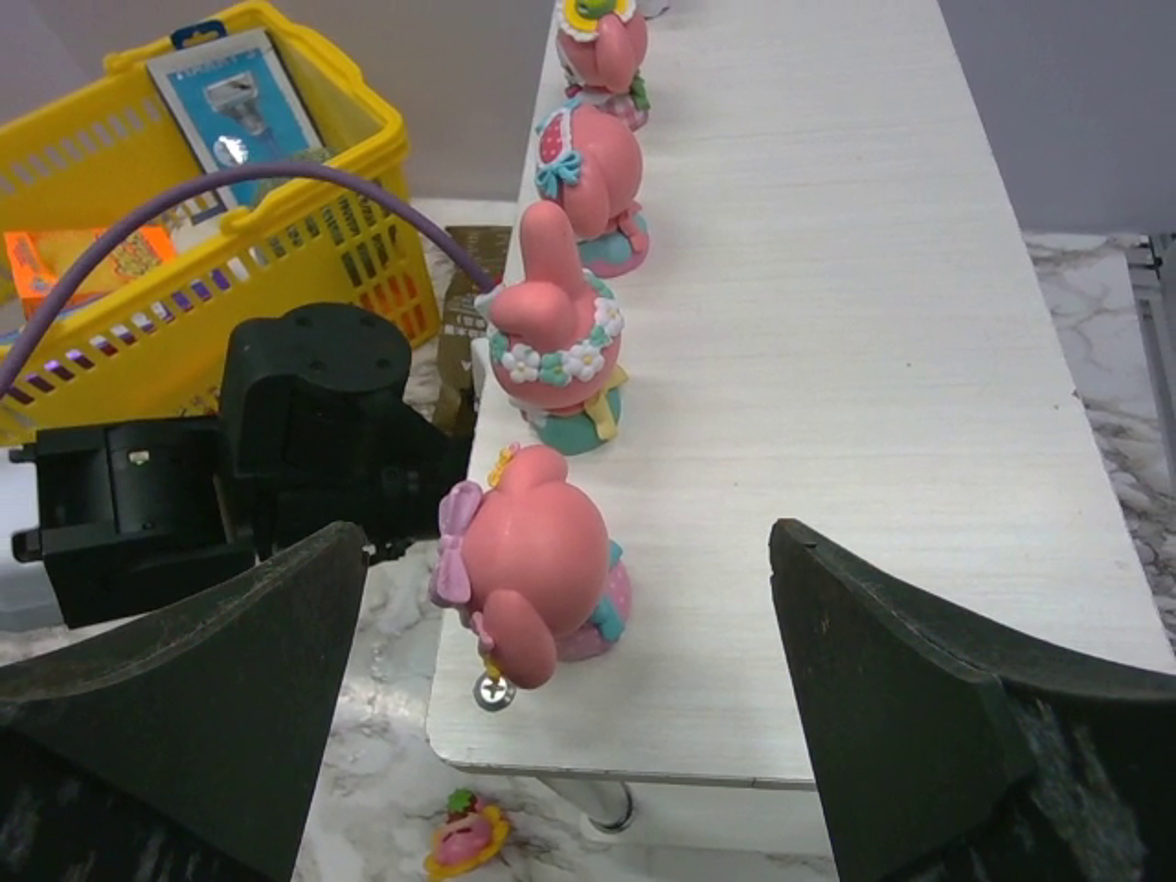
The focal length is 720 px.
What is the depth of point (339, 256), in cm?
60.0
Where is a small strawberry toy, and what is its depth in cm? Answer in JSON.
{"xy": [474, 831], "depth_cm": 45.5}
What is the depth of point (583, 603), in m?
0.17
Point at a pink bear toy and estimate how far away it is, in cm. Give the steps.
Pixel: (533, 574)
Edge pixels: (462, 611), (602, 520)
Apparent size = √((602 − 462)² + (611 − 520)²) = 167 px
Real size ≈ 3.9 cm
Distance from the camera = focal length × real size / apparent size = 720 × 3.9 / 167 = 16.8 cm
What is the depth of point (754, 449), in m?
0.23
